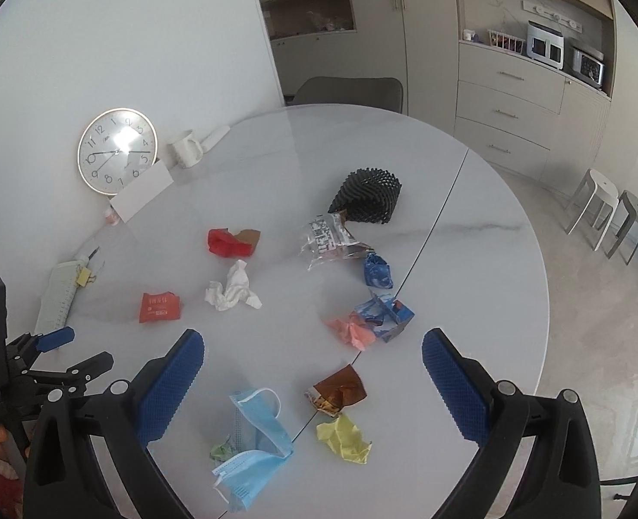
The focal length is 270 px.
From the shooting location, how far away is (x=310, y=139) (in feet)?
2.23

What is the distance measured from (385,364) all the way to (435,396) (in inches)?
2.91

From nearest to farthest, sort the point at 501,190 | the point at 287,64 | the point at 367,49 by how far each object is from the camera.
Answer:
the point at 501,190 < the point at 367,49 < the point at 287,64

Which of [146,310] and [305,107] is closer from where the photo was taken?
[146,310]

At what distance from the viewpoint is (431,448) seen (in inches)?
8.61

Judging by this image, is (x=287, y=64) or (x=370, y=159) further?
(x=287, y=64)

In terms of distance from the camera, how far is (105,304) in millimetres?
415

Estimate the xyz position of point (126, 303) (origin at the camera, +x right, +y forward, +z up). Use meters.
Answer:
(-0.369, 0.408, -0.086)

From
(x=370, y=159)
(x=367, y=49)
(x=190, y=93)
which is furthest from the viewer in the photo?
(x=367, y=49)

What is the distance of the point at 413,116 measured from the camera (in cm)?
182.4

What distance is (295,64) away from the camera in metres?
1.99

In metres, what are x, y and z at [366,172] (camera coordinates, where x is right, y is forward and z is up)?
(0.090, 0.474, 0.163)

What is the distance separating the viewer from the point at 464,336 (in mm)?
295

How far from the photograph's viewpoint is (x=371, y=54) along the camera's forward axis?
62.15 inches

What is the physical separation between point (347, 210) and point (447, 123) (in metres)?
1.85

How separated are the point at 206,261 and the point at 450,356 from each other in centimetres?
43.8

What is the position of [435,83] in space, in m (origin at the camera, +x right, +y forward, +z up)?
(0.863, 1.496, 1.282)

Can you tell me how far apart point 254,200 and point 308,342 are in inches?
12.90

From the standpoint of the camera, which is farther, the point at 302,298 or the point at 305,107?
the point at 305,107

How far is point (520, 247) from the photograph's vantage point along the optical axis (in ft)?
1.19

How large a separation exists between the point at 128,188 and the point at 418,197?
0.70 meters

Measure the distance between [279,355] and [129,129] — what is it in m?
0.71

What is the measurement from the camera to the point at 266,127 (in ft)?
2.60
